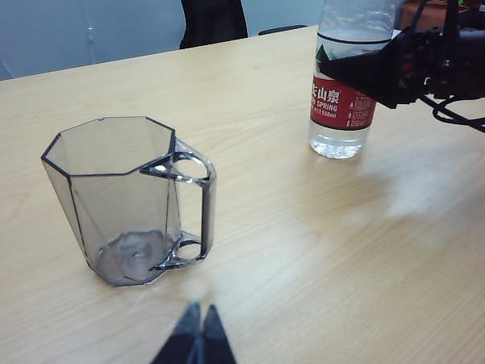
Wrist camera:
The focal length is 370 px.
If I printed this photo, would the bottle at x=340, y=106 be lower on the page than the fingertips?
No
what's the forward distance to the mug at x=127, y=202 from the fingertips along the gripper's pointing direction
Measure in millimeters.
Roughly 120 millimeters
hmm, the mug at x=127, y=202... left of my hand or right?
Left
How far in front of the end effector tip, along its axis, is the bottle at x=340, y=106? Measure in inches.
Roughly 11.6 inches
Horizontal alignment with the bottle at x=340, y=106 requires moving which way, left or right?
Right
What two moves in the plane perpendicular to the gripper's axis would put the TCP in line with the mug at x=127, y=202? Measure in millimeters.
Left 59 millimeters, down 46 millimeters
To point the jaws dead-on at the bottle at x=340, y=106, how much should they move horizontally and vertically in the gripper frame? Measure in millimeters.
Right 111 millimeters, down 43 millimeters
